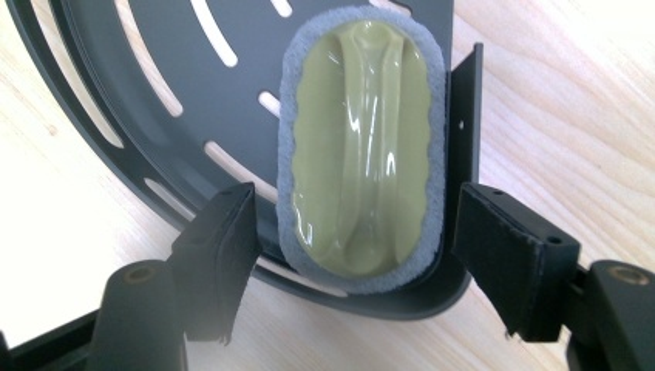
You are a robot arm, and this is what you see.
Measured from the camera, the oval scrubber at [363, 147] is 14.0 centimetres away.
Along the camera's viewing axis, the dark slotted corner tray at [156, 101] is 18.4 centimetres out.
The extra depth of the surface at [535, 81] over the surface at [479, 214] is 9.5 centimetres.
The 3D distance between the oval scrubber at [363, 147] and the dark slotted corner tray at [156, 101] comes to 12.2 centimetres.
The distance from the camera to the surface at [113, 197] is 18.5 centimetres.
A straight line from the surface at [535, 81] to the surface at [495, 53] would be 2.7 centimetres long.
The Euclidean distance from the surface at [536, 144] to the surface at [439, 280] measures 9.5 centimetres.
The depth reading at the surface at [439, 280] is 16.0 centimetres.
